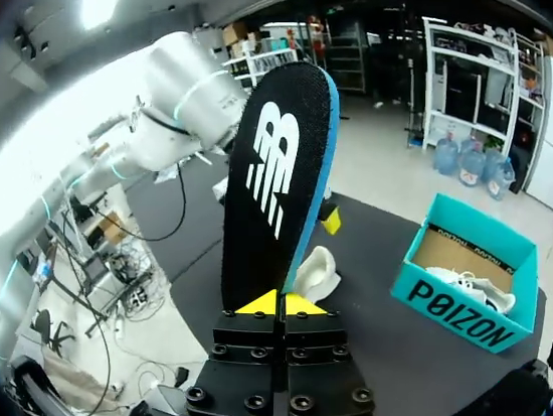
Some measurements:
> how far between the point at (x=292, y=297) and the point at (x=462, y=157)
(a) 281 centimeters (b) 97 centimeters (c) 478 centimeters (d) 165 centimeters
(a)
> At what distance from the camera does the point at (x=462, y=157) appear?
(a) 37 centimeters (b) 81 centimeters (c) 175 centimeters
(c)
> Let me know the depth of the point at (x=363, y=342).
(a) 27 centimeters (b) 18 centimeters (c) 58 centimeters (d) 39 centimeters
(d)
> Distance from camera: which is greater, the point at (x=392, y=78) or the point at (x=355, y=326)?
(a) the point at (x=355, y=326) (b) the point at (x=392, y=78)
(b)
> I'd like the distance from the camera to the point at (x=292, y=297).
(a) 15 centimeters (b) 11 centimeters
(b)
